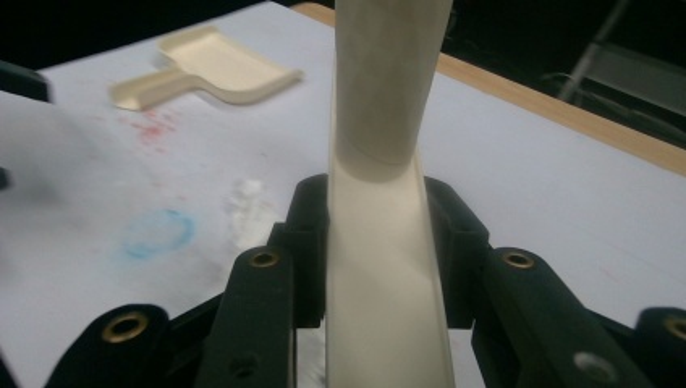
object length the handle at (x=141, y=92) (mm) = 83
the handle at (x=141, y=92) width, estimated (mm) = 31
